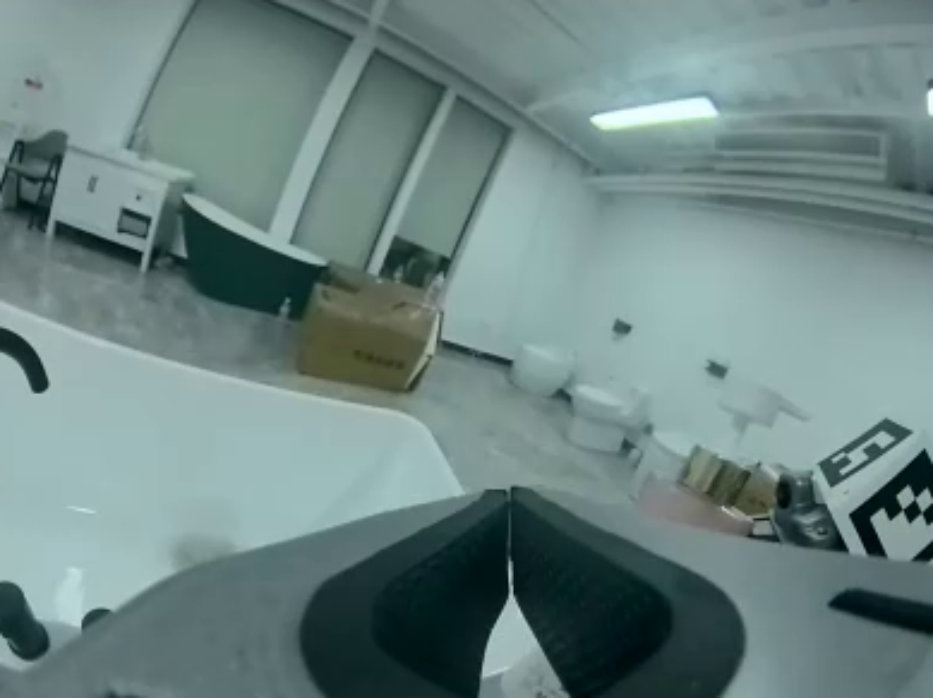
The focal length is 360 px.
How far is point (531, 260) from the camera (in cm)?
437.9
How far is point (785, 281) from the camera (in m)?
2.567
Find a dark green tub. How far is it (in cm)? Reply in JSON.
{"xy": [248, 257], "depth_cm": 247.9}
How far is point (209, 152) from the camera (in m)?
2.736
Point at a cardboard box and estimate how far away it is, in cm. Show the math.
Position in the image: (370, 339)
Endpoints: (305, 317), (441, 336)
Apparent span = √((441 − 305)² + (336 − 317)²) = 137 px
Real span ≈ 89.1 cm
Depth = focal length × real span ÷ apparent span = 360 × 89.1 ÷ 137 = 234.1 cm
